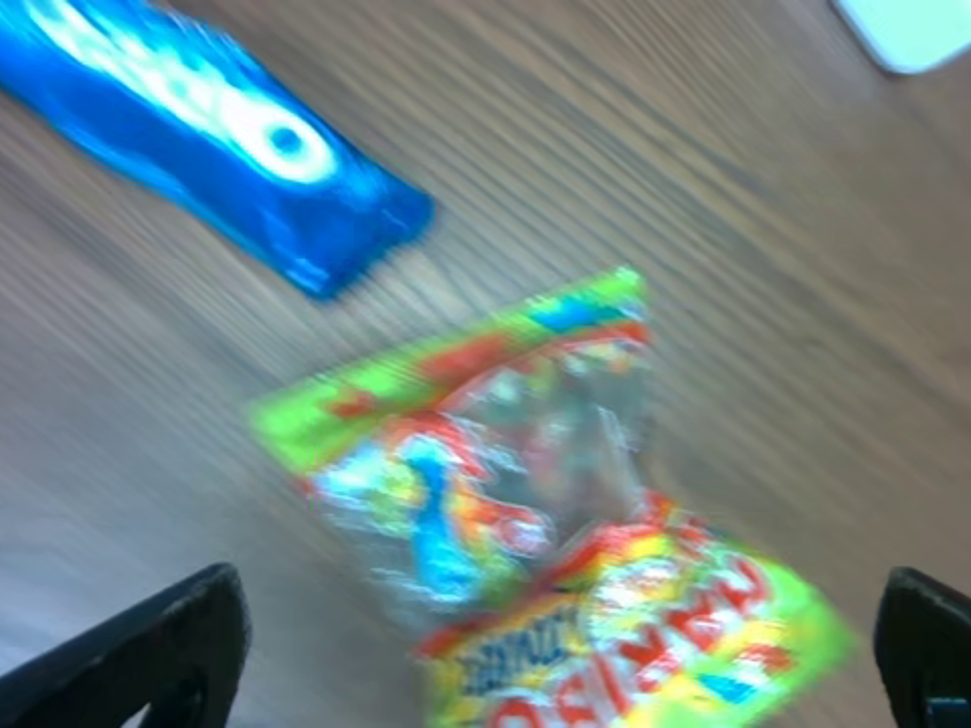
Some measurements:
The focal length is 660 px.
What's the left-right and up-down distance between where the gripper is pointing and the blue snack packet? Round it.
Left 12 cm, up 6 cm
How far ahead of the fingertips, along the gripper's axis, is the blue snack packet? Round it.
13 cm
